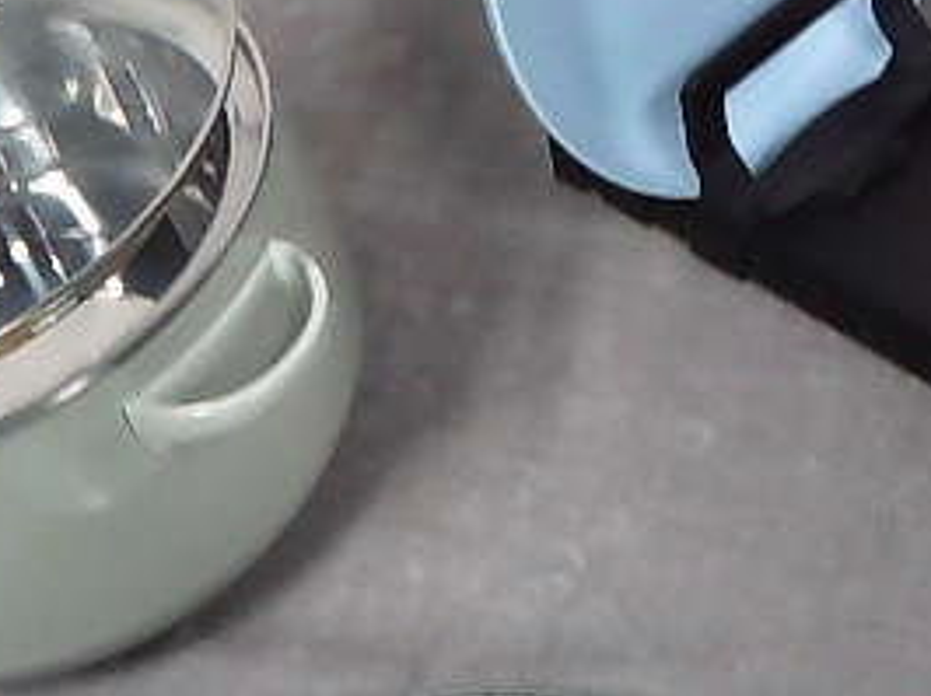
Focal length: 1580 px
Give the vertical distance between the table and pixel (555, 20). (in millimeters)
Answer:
94 mm
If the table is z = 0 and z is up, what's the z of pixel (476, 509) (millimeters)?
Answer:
0 mm
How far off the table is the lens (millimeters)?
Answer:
442 mm
